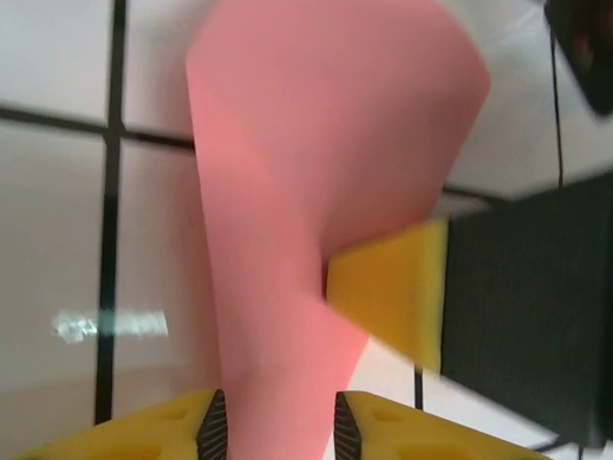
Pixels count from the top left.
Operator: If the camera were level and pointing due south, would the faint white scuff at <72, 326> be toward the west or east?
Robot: East
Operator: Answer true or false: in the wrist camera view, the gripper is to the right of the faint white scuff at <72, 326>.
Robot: True
